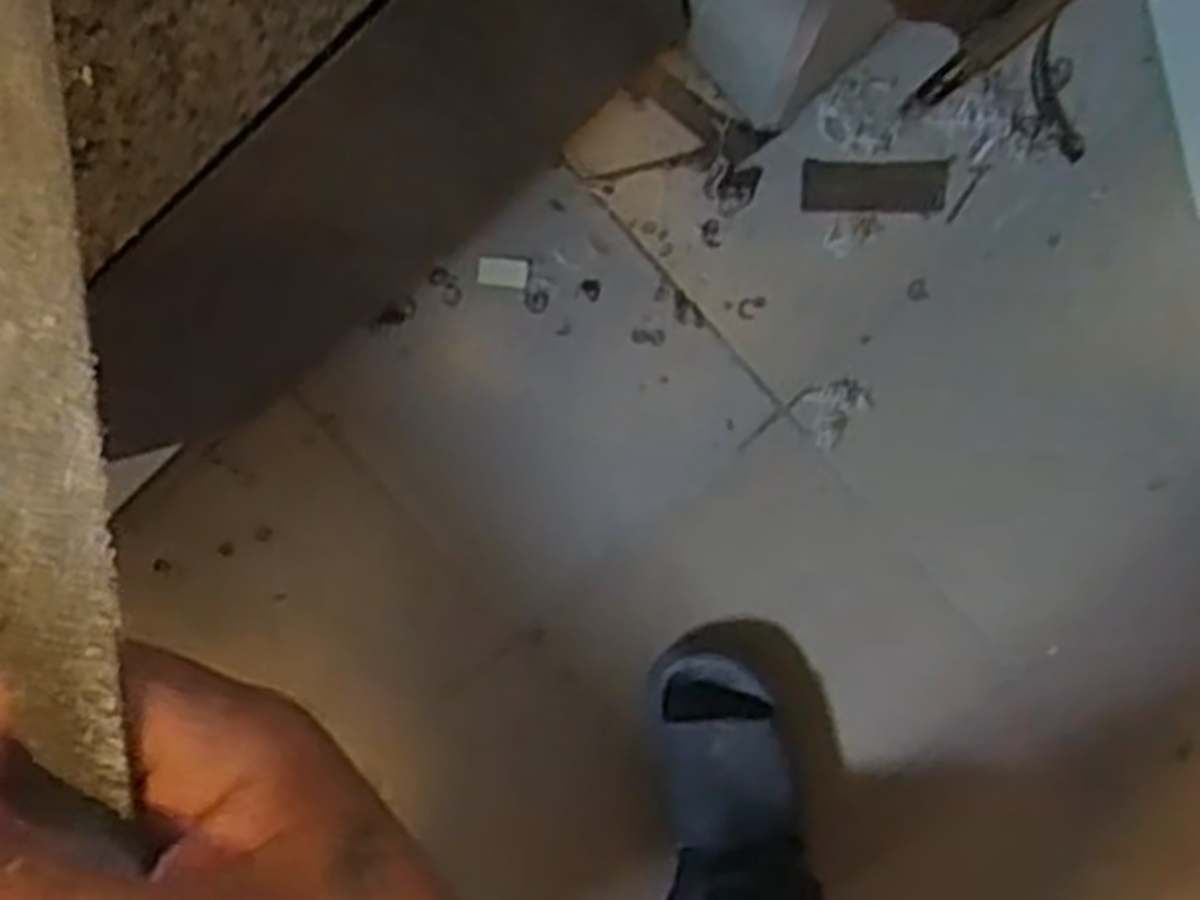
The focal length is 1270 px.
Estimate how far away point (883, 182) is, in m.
1.037
